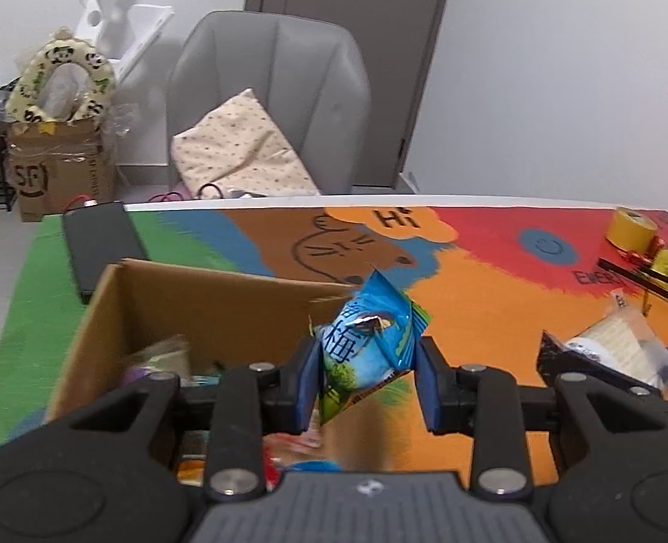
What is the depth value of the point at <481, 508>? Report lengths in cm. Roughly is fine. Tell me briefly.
Somewhere near 6 cm.
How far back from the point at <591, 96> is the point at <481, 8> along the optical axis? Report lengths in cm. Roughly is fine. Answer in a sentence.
The gap is 44 cm.
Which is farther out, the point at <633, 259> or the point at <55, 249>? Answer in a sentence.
The point at <633, 259> is further.
